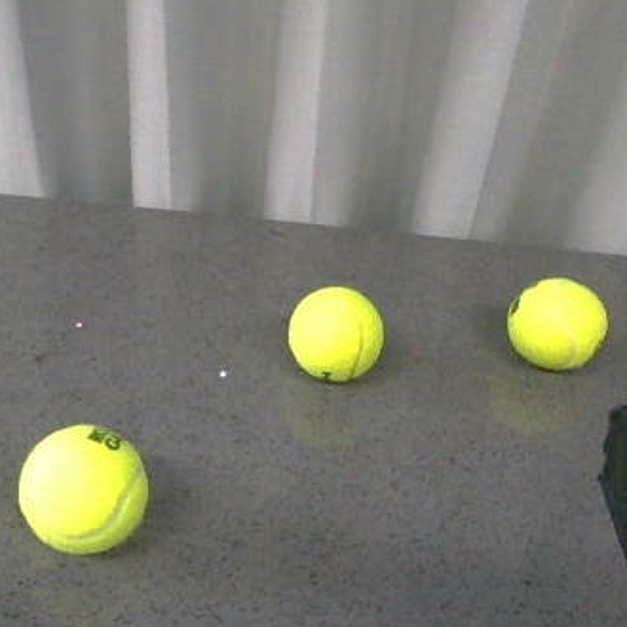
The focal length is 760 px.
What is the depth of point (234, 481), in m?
0.453
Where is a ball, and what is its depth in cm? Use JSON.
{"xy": [86, 489], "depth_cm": 37.6}
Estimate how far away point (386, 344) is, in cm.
58.1
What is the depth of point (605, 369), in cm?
57.1
